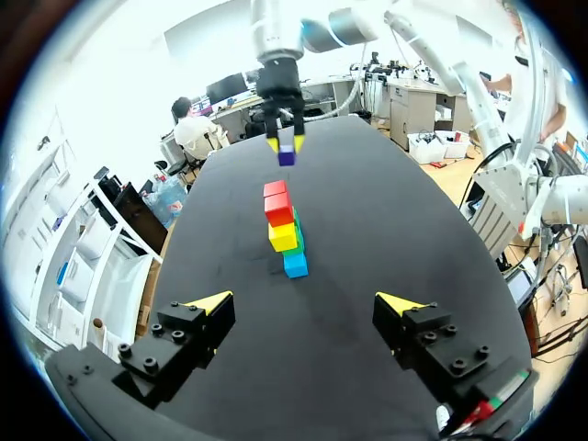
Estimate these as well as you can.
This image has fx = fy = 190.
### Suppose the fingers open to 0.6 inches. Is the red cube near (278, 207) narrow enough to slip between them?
No

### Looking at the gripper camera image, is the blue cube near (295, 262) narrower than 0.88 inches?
No

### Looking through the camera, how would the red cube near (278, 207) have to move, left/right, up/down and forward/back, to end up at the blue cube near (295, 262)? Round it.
Right 1 inch, down 3 inches, forward 2 inches

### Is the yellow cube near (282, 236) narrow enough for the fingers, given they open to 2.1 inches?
Yes

